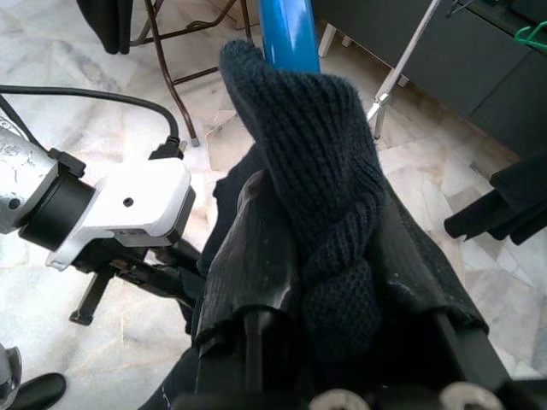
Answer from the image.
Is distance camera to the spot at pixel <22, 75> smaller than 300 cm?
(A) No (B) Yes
B

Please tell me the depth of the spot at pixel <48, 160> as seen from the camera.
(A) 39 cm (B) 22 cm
B

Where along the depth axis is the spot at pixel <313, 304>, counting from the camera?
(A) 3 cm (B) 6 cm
B

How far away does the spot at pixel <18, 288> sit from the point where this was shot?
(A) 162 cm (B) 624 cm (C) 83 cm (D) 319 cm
C

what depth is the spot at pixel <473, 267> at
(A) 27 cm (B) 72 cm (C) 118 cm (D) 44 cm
C

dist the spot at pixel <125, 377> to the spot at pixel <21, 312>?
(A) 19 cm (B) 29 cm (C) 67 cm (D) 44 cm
B

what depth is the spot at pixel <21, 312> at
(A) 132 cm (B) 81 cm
B

